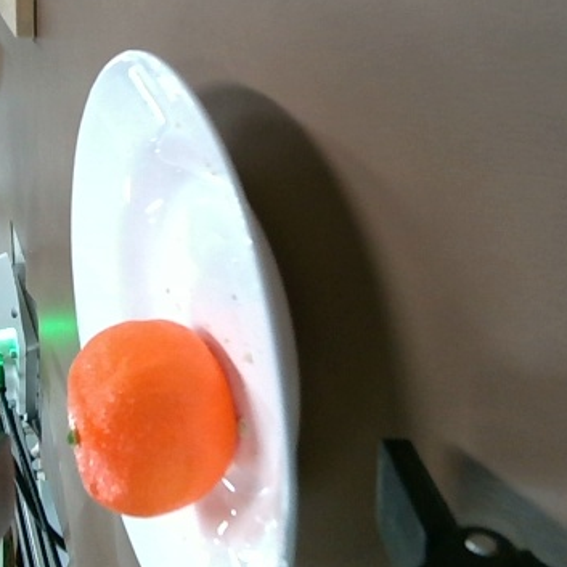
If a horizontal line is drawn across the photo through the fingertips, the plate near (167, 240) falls above it.
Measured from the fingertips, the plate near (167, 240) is 11.6 centimeters away.
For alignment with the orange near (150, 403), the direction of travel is left.
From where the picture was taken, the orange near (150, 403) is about 21.4 centimeters away.
